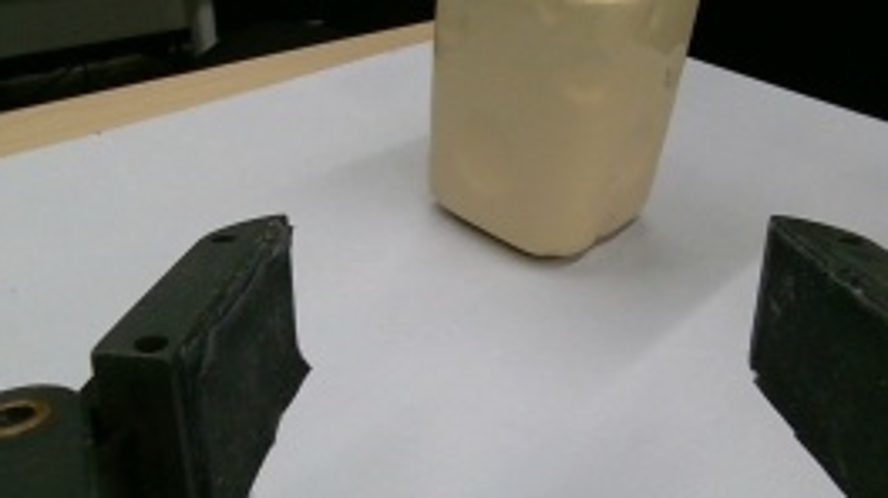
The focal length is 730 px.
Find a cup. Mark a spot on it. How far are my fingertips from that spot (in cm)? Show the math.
Where the fingertips would meet: at (543, 307), depth ≈ 11.2 cm
Cup: at (556, 79), depth ≈ 25.5 cm
Forward = object depth − fingertip depth = 25.5 − 11.2 = 14.3 cm
Right of the fingertips ≈ 1.8 cm
Down from the fingertips ≈ -7.1 cm
Total distance = √(forward² + right² + down²) = √(14.3² + 1.8² + (-7.1)²) = 16.1 cm
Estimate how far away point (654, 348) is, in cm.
26.6
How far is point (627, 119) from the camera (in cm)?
27.2
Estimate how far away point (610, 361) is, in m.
0.26
